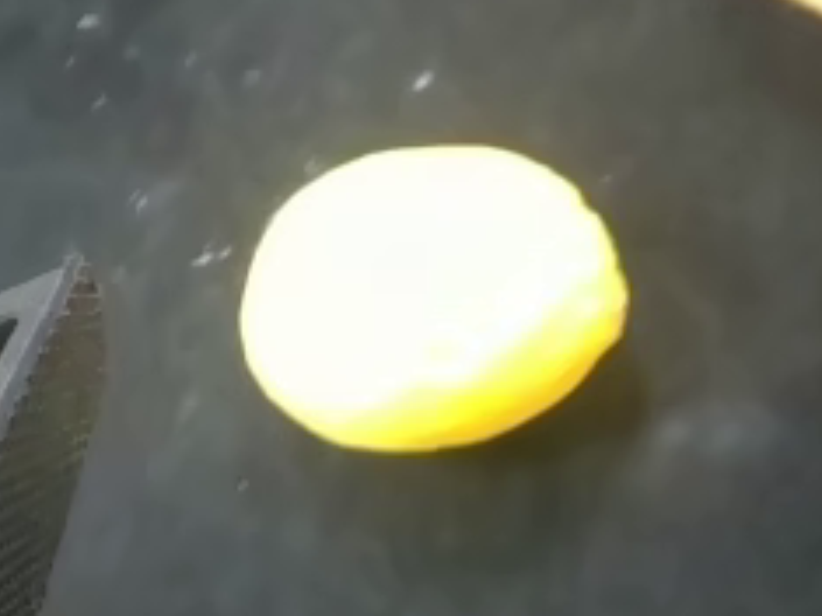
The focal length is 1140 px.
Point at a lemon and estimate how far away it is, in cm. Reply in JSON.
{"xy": [435, 295], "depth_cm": 23.0}
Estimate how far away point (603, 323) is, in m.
0.234
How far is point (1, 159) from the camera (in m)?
0.343
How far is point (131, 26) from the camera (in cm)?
34.7
